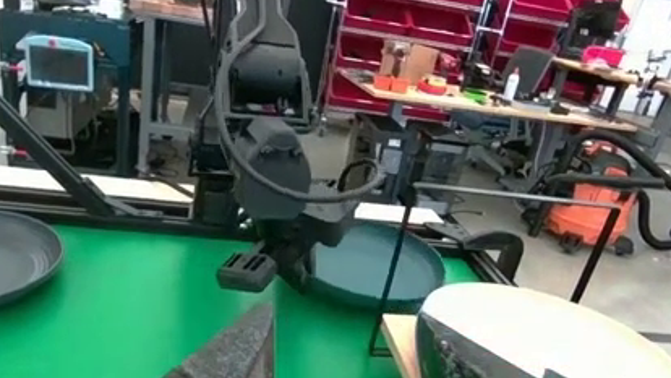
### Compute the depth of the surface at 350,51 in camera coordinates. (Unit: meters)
3.650

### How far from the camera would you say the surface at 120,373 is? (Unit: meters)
0.398

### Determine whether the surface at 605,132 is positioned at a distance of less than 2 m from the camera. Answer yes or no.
No

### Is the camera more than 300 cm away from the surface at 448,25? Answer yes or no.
Yes

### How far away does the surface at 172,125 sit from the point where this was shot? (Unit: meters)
2.705

